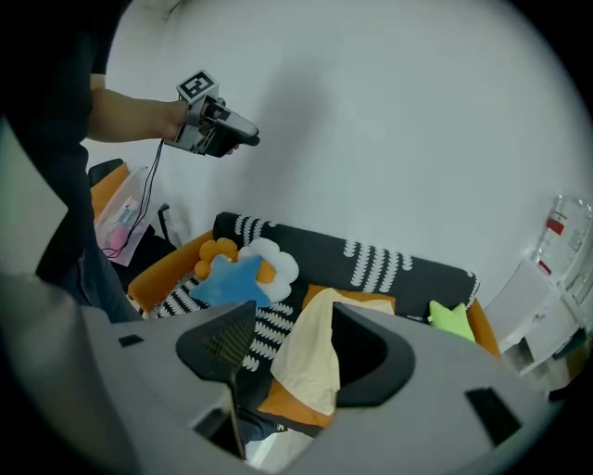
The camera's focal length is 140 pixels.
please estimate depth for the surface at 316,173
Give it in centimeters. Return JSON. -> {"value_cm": 55.6}
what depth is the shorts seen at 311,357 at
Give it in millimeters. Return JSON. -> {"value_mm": 332}
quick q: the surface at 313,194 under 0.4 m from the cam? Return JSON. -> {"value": false}
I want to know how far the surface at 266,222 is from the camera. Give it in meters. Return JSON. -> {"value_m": 0.747}
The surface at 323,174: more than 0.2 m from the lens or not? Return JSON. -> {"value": true}
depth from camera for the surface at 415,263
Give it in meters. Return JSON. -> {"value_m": 0.499}
